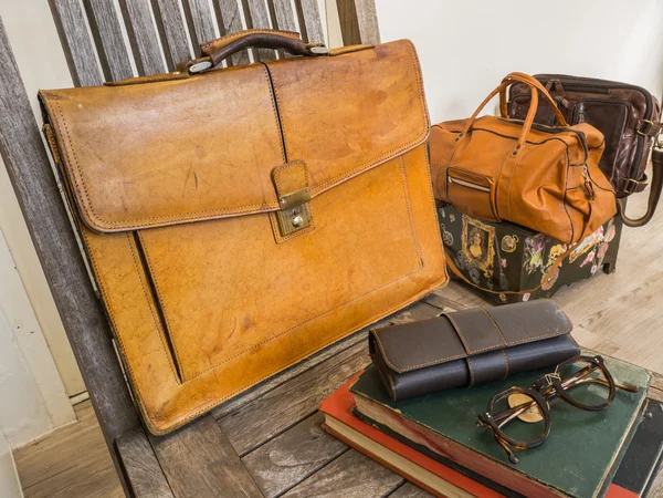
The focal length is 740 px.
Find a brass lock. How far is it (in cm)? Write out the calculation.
Pixel: (294, 211)
Opposite edges: (284, 236), (305, 187)
Span in the image = √((305 − 284)² + (236 − 187)²) = 53 px
True span ≈ 5.7 cm
Depth = focal length × true span ÷ span in the image = 740 × 5.7 ÷ 53 = 79.6 cm
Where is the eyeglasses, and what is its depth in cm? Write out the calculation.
Pixel: (537, 400)
Opposite edges: (477, 426), (609, 372)
Span in the image = √((609 − 477)² + (426 − 372)²) = 143 px
True span ≈ 13.0 cm
Depth = focal length × true span ÷ span in the image = 740 × 13.0 ÷ 143 = 67.3 cm
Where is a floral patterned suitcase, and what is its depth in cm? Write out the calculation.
Pixel: (522, 255)
Opposite edges: (444, 246), (614, 263)
Span in the image = √((614 − 444)² + (263 − 246)²) = 171 px
True span ≈ 30.8 cm
Depth = focal length × true span ÷ span in the image = 740 × 30.8 ÷ 171 = 133.3 cm
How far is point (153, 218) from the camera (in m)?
0.71
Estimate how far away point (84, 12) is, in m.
0.76
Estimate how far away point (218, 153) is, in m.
0.74
